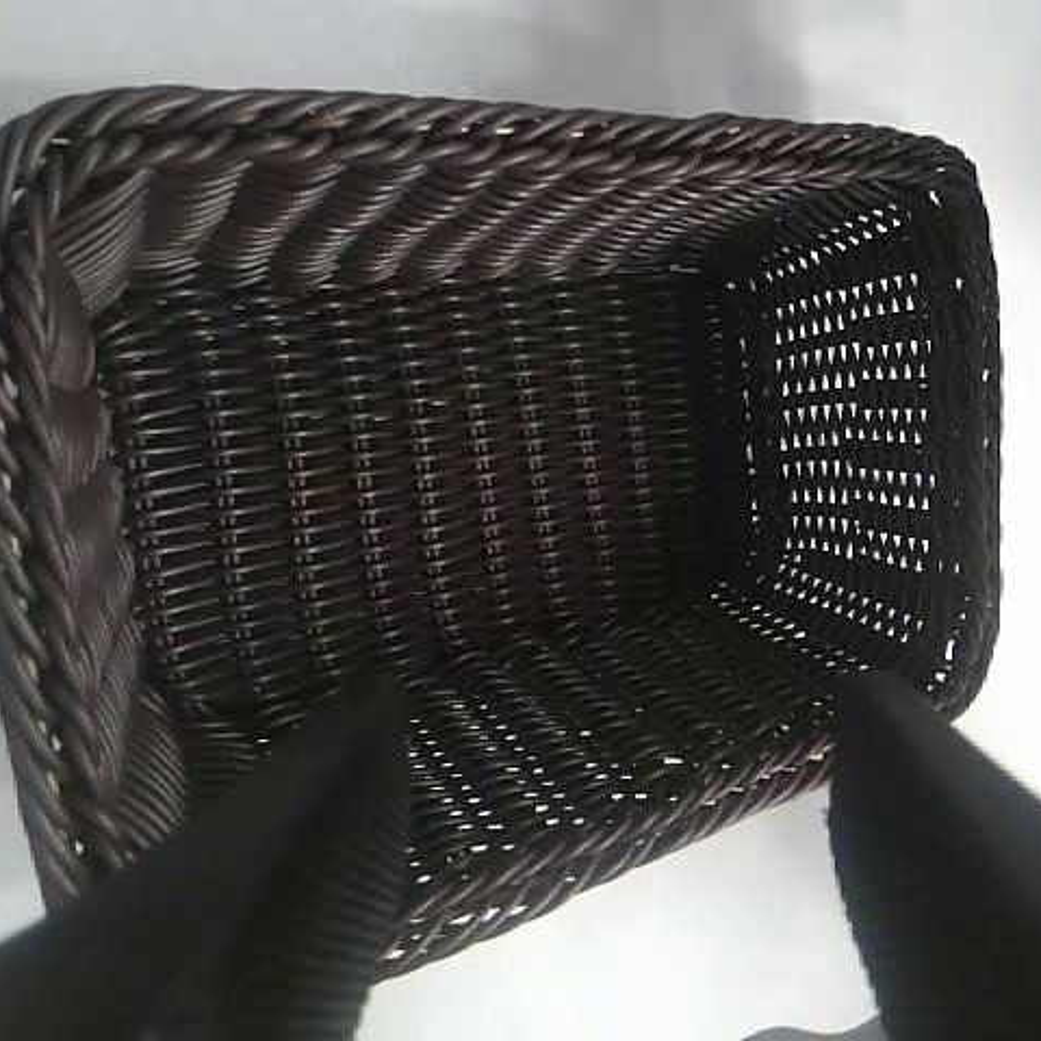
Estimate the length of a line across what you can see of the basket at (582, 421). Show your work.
Physical size ≈ 19.1 cm
Edges: (471, 103), (471, 942)
Size in the image = 942 − 103 = 839 px
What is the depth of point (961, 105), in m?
0.50
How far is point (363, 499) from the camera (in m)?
0.34
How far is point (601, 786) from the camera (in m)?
0.30
